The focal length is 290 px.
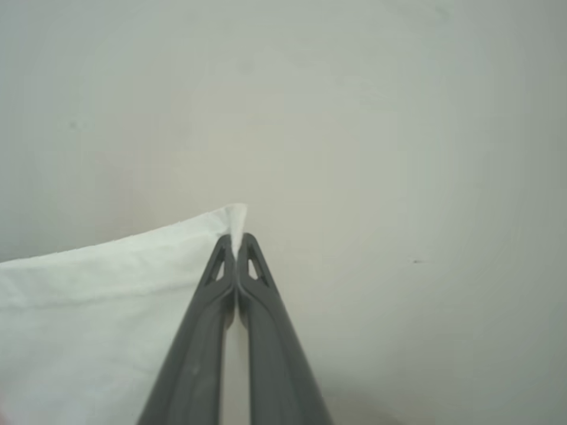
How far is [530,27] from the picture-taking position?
33.4cm

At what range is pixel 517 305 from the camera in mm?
477

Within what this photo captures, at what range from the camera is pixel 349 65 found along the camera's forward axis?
38.2cm

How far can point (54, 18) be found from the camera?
1.263ft

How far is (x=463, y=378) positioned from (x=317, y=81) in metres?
0.559

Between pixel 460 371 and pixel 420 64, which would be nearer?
pixel 420 64

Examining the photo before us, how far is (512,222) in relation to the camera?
423mm

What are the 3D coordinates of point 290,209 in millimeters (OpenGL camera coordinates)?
(10, 5, -448)

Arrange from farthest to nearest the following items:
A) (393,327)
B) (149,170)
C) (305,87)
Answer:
(393,327) → (149,170) → (305,87)

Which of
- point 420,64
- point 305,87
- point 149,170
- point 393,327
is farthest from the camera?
point 393,327

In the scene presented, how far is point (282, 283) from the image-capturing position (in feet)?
1.588

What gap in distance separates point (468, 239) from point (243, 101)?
1.245ft

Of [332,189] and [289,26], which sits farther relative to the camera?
[332,189]

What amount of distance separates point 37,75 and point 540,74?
25.91 inches

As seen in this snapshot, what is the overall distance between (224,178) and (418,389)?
520 millimetres

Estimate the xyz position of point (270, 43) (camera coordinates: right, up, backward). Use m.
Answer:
(-0.018, 0.217, -0.388)

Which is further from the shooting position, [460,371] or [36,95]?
[460,371]

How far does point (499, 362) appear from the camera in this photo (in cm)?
51.1

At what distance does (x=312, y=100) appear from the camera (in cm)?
40.6

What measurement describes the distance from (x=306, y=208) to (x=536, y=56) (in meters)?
0.305

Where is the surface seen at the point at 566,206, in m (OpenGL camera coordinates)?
(0.346, 0.007, -0.384)

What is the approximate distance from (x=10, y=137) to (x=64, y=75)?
5.96 inches

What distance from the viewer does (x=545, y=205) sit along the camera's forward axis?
38.7 centimetres
